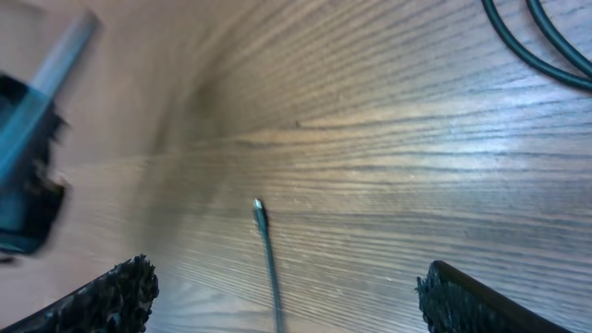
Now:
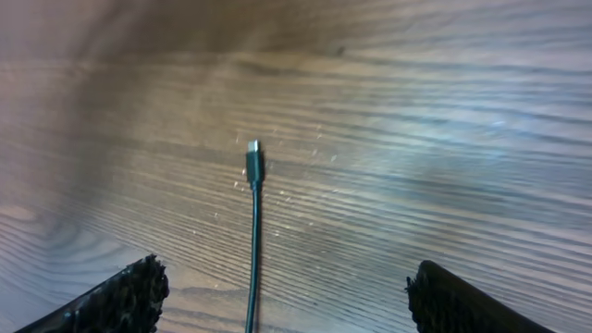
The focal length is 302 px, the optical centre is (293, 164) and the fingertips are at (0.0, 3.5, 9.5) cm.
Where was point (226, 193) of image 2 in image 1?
[248, 239]
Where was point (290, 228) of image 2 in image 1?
[293, 261]
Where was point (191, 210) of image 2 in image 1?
[229, 254]
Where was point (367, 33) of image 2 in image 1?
[312, 108]
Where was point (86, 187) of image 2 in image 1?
[166, 246]
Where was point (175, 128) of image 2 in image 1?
[208, 196]
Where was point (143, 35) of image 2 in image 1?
[178, 131]
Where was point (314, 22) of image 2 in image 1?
[276, 105]
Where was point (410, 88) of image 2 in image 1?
[348, 145]
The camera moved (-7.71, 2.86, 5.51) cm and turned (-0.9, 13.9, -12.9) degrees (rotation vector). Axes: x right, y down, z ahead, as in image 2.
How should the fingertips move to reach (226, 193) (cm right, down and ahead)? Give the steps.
In image 1: (248, 239)
Lens distortion: small
Corrected for the turn = (248, 239) rotated by (0.9, -13.9, 12.9) degrees = (153, 218)
Disparity in x = 153 - 226 = -73 px
Pixels from centre = 153 - 293 = -140 px
Depth = (focal length * move right - pixels from centre * move ahead) / disparity = (302 * (-7.71) - (-140) * 5.51) / (-73) = (-2328.42 - (-771.4)) / (-73) = -1557.02 / (-73) = 21.3 cm
Right of the camera = (x - centre x) * depth / focal length = (226 - 293) * 21.3 / 302 = -4.7 cm
Down from the camera = (y - centre y) * depth / focal length = (193 - 164) * 21.3 / 302 = 2.0 cm
From the fingertips = (right, down, depth) - fingertips = (-4.7, 2.0, 21.3) - (0.0, 3.5, 9.5) = (-4.7, -1.5, 11.8) cm
Between the fingers? no
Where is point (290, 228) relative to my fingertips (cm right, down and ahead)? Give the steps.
In image 1: (293, 261)
Lens distortion: small
Corrected for the turn = (293, 261) rotated by (0.9, -13.9, 12.9) degrees = (197, 249)
Disparity in x = 197 - 290 = -93 px
Pixels from centre = 197 - 293 = -96 px
Depth = (focal length * move right - pixels from centre * move ahead) / disparity = (302 * (-7.71) - (-96) * 5.51) / (-93) = (-2328.42 - (-528.96)) / (-93) = -1799.46 / (-93) = 19.3 cm
Right of the camera = (x - centre x) * depth / focal length = (290 - 293) * 19.3 / 302 = -0.2 cm
Down from the camera = (y - centre y) * depth / focal length = (228 - 164) * 19.3 / 302 = 4.1 cm
From the fingertips = (right, down, depth) - fingertips = (-0.2, 4.1, 19.3) - (0.0, 3.5, 9.5) = (-0.2, 0.6, 9.8) cm
Between the fingers? no
